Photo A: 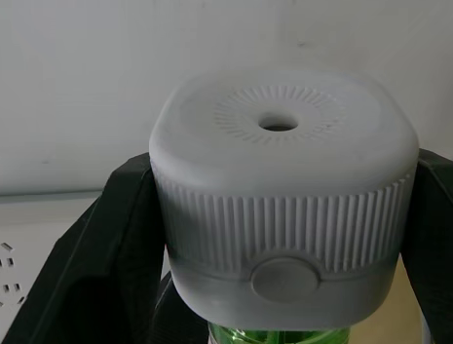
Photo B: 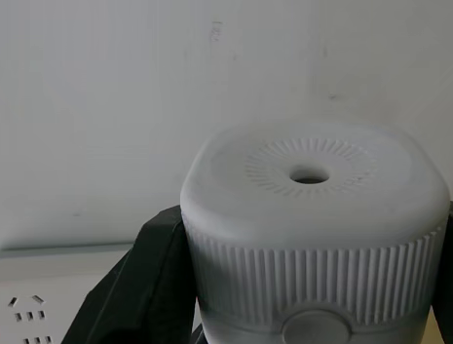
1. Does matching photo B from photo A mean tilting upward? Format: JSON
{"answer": "yes"}
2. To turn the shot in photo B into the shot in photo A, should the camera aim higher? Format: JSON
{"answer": "no"}
